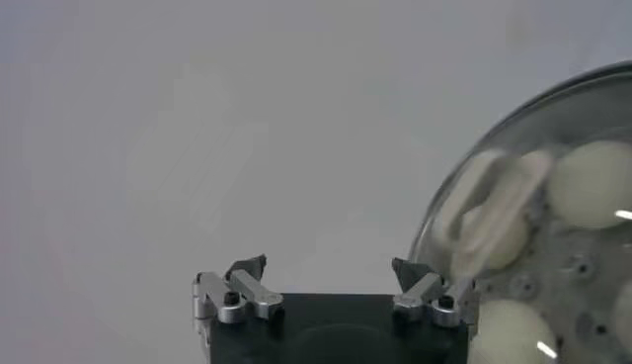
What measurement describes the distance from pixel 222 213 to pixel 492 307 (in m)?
0.42

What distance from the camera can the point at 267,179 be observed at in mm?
558

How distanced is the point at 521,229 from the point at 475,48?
34.5 centimetres

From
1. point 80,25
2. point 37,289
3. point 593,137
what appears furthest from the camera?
point 37,289

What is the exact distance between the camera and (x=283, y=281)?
595mm

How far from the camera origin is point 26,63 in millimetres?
493

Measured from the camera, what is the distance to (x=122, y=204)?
546 mm

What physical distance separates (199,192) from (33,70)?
0.31 m

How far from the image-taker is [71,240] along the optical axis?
548mm

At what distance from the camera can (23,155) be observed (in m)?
0.52

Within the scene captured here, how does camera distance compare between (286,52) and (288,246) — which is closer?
(286,52)

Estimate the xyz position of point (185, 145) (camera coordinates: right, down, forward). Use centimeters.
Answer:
(-21.9, -6.2, 53.6)

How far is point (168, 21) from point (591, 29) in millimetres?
704

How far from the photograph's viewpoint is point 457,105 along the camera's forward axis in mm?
557

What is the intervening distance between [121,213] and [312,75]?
396 mm

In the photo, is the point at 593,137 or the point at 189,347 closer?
the point at 593,137

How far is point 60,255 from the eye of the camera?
1.803ft

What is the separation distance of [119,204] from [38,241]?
151mm

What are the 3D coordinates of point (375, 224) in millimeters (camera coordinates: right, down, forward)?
(105, 73, 588)

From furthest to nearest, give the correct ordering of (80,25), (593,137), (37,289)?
(37,289) > (80,25) > (593,137)

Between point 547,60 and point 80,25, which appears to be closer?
point 80,25

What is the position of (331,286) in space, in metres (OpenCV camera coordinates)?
(0.026, 0.191, 0.604)

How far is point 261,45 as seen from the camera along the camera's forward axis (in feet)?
1.69
